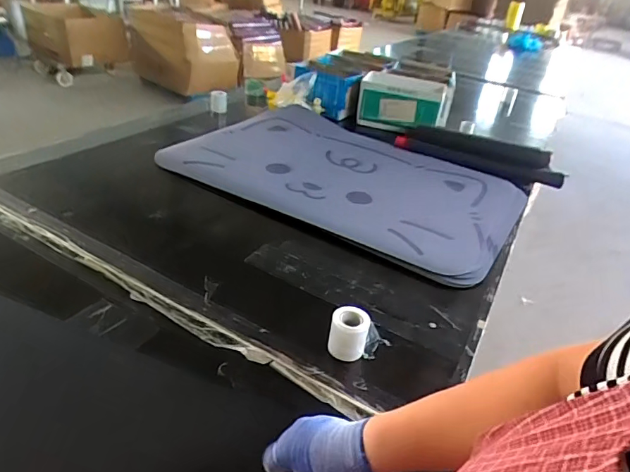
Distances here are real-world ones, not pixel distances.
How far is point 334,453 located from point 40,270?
681 millimetres

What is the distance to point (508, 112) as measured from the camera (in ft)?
7.185

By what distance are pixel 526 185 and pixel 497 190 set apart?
5.02 inches

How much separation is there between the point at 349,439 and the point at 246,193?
82.0 centimetres

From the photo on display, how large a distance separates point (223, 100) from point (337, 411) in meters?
1.482

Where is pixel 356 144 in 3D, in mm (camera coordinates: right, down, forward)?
(148, -330, 1589)

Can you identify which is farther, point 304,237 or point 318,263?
point 304,237

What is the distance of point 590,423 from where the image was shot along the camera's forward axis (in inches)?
8.73

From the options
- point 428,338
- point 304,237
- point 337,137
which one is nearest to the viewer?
point 428,338

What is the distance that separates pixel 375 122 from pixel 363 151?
1.340ft

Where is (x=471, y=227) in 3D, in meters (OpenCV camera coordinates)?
(0.389, -0.020, 1.096)

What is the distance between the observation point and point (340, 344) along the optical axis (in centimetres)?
69.1

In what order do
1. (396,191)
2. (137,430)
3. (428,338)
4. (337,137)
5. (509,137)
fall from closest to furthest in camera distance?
(137,430), (428,338), (396,191), (337,137), (509,137)

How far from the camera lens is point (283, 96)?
6.254 feet

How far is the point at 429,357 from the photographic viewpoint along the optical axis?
2.397 feet

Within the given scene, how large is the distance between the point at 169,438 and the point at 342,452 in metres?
0.321

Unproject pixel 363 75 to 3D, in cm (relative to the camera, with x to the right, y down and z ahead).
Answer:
(20.3, -67.5, 186.3)

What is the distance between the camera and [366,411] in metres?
0.627

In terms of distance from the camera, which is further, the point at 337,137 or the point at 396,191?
the point at 337,137

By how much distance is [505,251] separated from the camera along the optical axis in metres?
1.014

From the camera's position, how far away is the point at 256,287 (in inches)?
33.06

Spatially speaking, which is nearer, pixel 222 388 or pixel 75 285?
pixel 222 388

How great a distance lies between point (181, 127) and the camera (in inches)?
62.57
